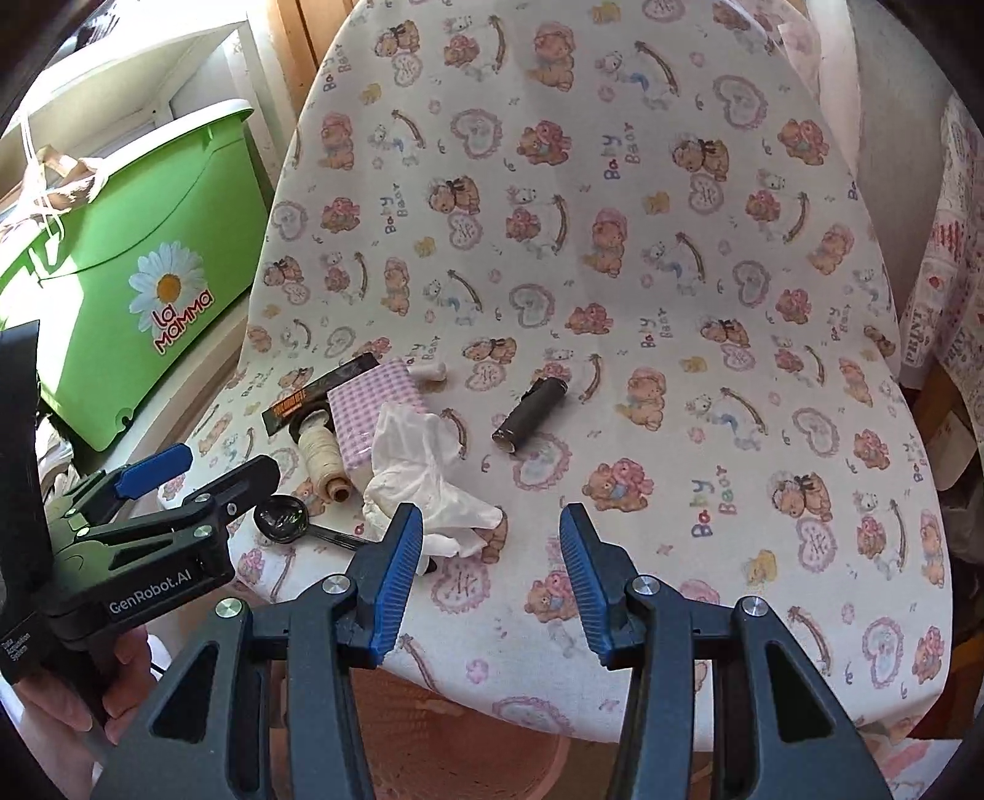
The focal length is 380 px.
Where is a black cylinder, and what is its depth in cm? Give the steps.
Position in the image: (531, 416)
Edge pixels: (500, 447), (560, 378)
Span in the image = √((560 − 500)² + (447 − 378)²) = 91 px
Real span ≈ 5.0 cm
Distance from the camera = focal length × real span / span in the image = 380 × 5.0 / 91 = 20.9 cm
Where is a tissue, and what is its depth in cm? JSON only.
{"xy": [425, 474], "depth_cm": 16.4}
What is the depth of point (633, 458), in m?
0.176
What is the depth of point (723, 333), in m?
0.222
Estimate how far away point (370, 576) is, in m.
0.080
